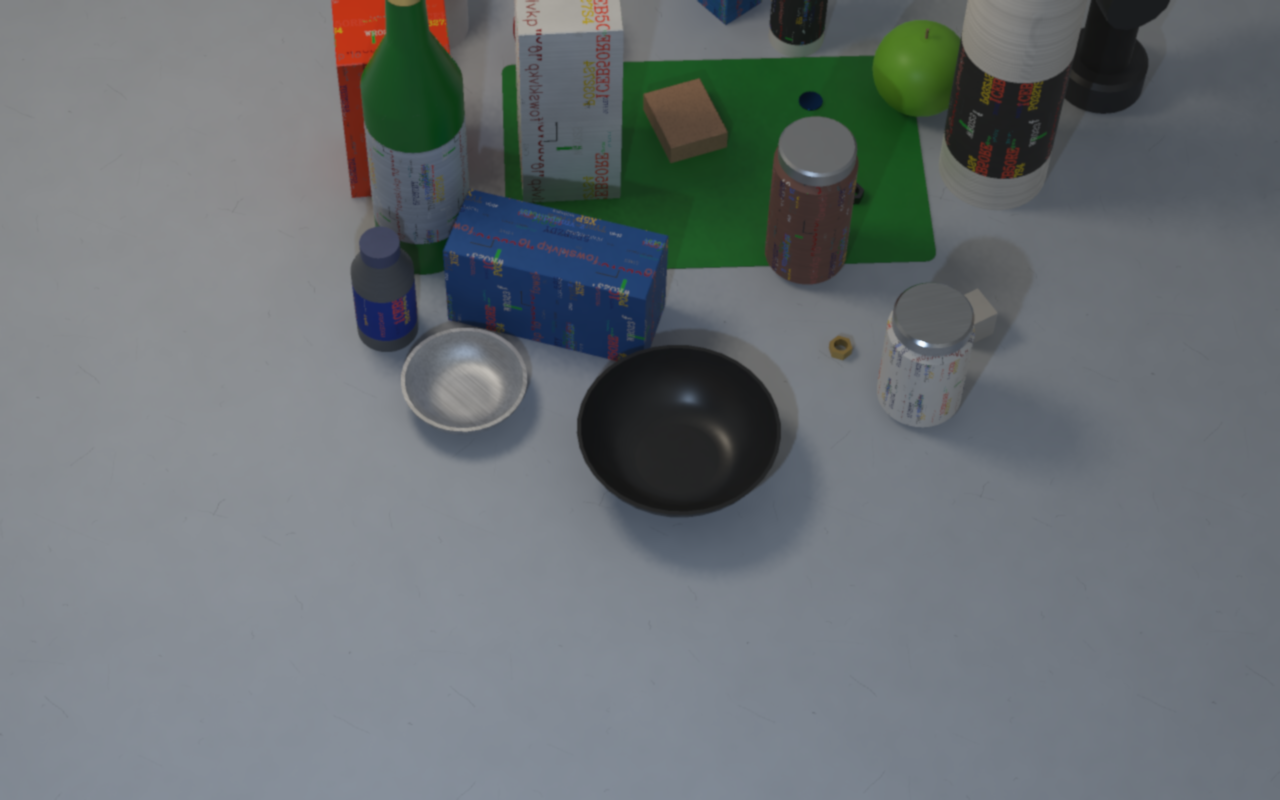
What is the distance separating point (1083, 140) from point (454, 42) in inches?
20.94

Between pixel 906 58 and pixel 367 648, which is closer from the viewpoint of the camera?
pixel 367 648

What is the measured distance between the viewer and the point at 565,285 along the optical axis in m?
1.943

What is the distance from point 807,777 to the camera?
71.19 inches

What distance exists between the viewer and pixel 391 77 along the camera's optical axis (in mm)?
1879

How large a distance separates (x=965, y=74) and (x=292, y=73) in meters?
0.567

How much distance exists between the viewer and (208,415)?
197.0 centimetres

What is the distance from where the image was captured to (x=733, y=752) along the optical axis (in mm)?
1818

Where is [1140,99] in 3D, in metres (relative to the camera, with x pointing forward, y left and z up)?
(2.167, -0.419, 0.252)

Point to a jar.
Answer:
(811,200)

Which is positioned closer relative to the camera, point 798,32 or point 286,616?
point 286,616

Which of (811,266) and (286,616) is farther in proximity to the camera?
(811,266)

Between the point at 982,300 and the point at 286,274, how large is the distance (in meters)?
0.547

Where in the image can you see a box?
(569,98)

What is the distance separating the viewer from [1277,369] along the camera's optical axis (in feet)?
6.606

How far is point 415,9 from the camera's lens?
1.835 metres

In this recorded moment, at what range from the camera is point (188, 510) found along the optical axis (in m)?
1.922

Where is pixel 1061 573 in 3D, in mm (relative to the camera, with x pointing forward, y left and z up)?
(1906, -310, -128)

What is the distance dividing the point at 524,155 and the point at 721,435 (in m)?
0.279
